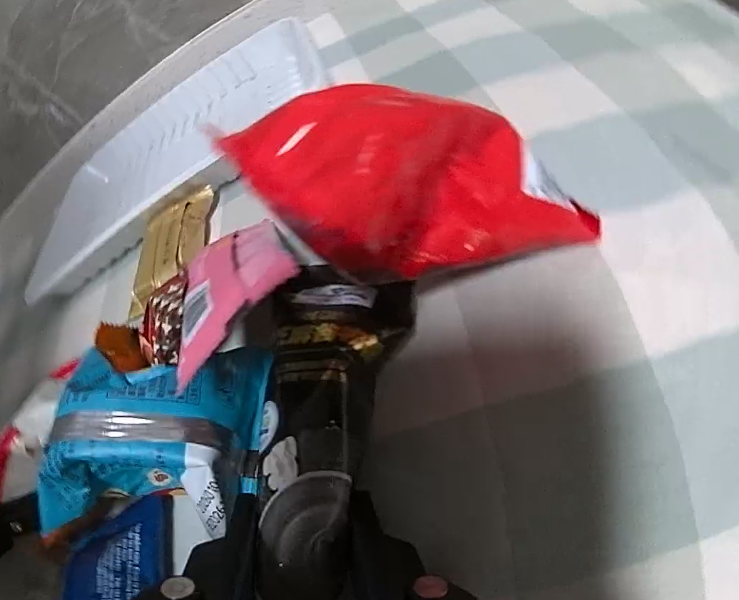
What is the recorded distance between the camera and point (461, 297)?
14.0cm

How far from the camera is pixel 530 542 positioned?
92 mm

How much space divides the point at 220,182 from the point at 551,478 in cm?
20.6

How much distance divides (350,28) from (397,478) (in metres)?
0.325

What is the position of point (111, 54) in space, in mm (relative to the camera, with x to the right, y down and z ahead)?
(-220, -247, 300)

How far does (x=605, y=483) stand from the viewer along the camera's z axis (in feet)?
0.308

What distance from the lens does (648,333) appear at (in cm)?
10.9

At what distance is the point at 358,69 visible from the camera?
0.806 ft

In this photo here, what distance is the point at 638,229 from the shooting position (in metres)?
0.126

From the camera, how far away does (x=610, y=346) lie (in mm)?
112

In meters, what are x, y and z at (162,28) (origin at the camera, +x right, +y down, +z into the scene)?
(-0.166, -0.257, 0.298)

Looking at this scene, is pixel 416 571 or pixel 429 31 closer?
pixel 416 571

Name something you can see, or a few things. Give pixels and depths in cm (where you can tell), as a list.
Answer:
- black snack packet (314, 472): 9.4 cm
- red bag (406, 179)
- tray (185, 144): 31.8 cm

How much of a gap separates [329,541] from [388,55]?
0.872ft

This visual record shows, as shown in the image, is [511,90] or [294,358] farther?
[511,90]

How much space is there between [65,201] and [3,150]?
13.5 cm

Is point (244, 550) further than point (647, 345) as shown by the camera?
No

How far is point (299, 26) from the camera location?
0.289m
